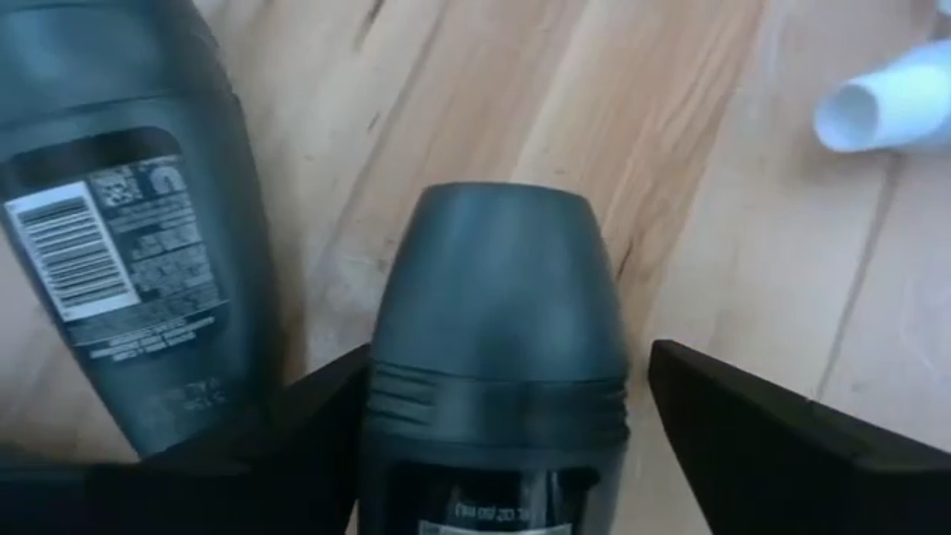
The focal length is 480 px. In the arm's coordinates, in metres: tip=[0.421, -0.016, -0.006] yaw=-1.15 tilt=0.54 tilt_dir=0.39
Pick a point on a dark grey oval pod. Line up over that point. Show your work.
Dark grey oval pod: at (498, 327)
Where the gripper would land: (523, 356)
Offset right in the picture ≈ -0.008 m
Offset up in the picture ≈ 0.004 m
Picture right, in the arm's axes = (cos(yaw), sin(yaw)) = (cos(-1.15), sin(-1.15)) = (0.408, -0.913)
Picture up, in the arm's axes = (-sin(yaw), cos(yaw)) = (0.913, 0.408)
Move = offset right · picture right + offset up · picture up = -0.008 · (0.408, -0.913) + 0.004 · (0.913, 0.408) = (0.000, 0.009) m
Goal = tip + move = (0.421, -0.016) + (0.000, 0.009) = (0.421, -0.007) m
Length of the move = √(0.000² + 0.009²) = 0.009 m
Lined up already (within 0.02 m)? 0.009 < 0.02, so yes
